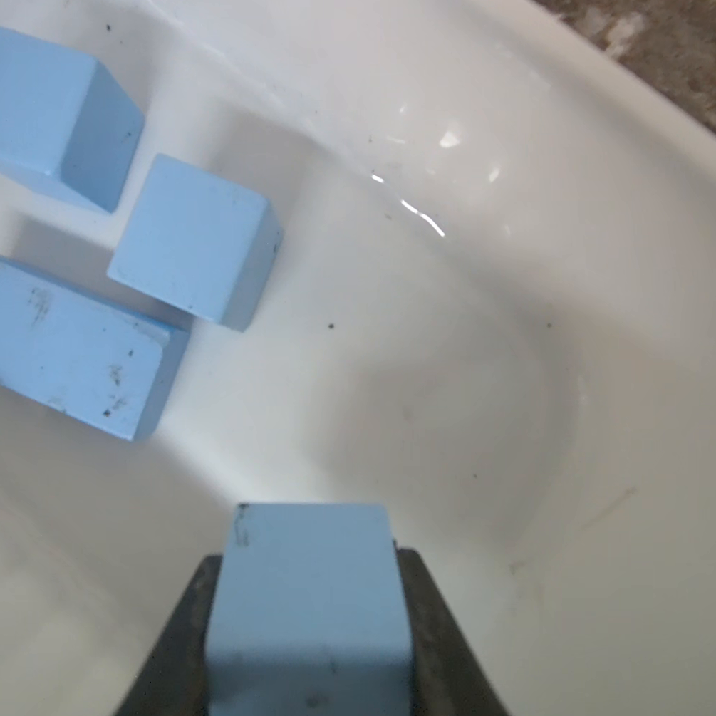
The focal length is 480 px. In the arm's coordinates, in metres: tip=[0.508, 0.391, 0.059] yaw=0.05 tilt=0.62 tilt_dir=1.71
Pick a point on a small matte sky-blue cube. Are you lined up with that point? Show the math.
Small matte sky-blue cube: at (306, 606)
Spot straight below the gripper: (311, 578)
Error right in the picture: about 0.000 m
Error up in the picture: about 0.005 m (measured parallel to the ground, though from here the point appears below the landing spot)
Picture right, in the arm's axes = (cos(yaw), sin(yaw)) = (cos(0.05), sin(0.05)) = (0.999, 0.050)
Picture up, in the arm's axes = (-sin(yaw), cos(yaw)) = (-0.050, 0.999)
Move = error right * picture right + error up * picture up = 0.000 * (0.999, 0.050) + 0.005 * (-0.050, 0.999) = (0.000, 0.005) m
Goal = tip + move = (0.508, 0.391) + (0.000, 0.005) = (0.508, 0.396) m
Length of the move = sqrt(0.000^2 + 0.005^2) = 0.005 m
Lined up (within 0.02 m)? 0.005 < 0.02, so yes
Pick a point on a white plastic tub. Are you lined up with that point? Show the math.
White plastic tub: at (665, 236)
Spot straight below the gripper: (311, 578)
Error right in the picture: about 0.061 m
Error up in the picture: about 0.059 m
Picture right, in the arm's axes = (cos(yaw), sin(yaw)) = (cos(0.05), sin(0.05)) = (0.999, 0.050)
Picture up, in the arm's axes = (-sin(yaw), cos(yaw)) = (-0.050, 0.999)
Move = error right * picture right + error up * picture up = 0.061 * (0.999, 0.050) + 0.059 * (-0.050, 0.999) = (0.058, 0.062) m
Goal = tip + move = (0.508, 0.391) + (0.058, 0.062) = (0.566, 0.453) m
Length of the move = sqrt(0.058^2 + 0.062^2) = 0.085 m
Lined up (within 0.02 m)? 0.085 >= 0.02, so no
